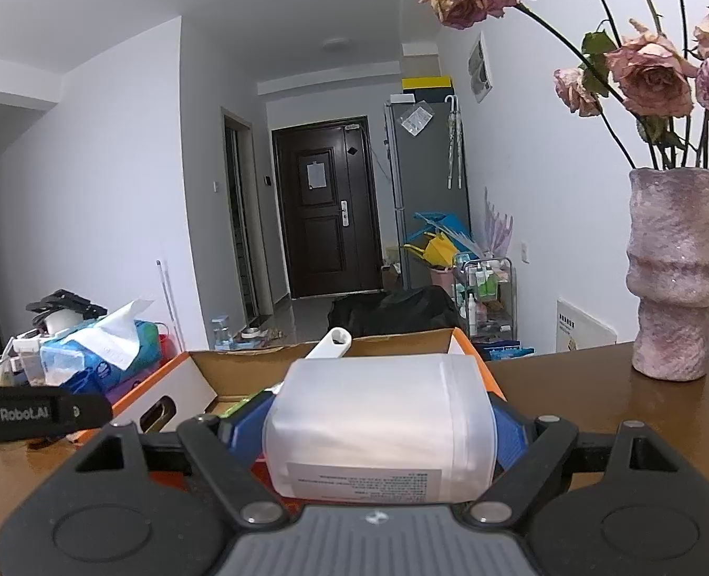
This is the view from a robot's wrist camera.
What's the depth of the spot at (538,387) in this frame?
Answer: 39.4cm
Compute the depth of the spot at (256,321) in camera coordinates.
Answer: 380.4cm
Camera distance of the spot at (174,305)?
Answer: 264.0cm
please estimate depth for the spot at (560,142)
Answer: 112.7cm
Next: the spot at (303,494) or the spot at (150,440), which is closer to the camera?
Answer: the spot at (150,440)
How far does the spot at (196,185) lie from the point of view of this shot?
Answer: 271.4cm
